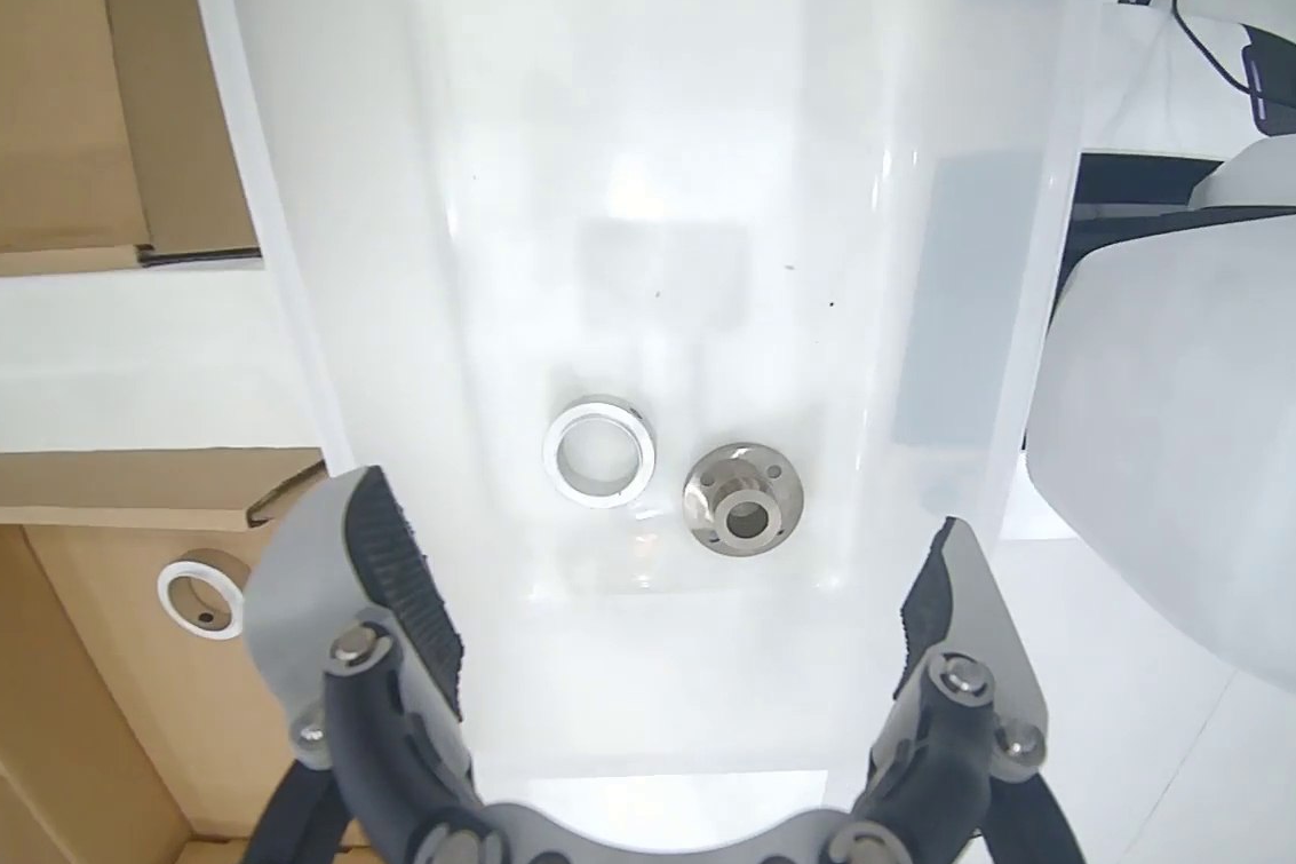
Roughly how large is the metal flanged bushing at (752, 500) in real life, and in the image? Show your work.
Physical size: about 5.5 cm
Opposite edges: (683, 500), (803, 500)
Apparent size = 803 - 683 = 120 px
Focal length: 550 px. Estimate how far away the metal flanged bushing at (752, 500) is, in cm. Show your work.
Depth = focal length * physical size / apparent size = 550 * 5.5 / 120 = 25.2 cm
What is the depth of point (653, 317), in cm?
22.9
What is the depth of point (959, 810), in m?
0.067
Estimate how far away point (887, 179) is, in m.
0.206
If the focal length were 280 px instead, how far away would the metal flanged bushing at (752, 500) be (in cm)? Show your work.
Depth = focal length * physical size / apparent size = 280 * 5.5 / 120 = 12.8 cm
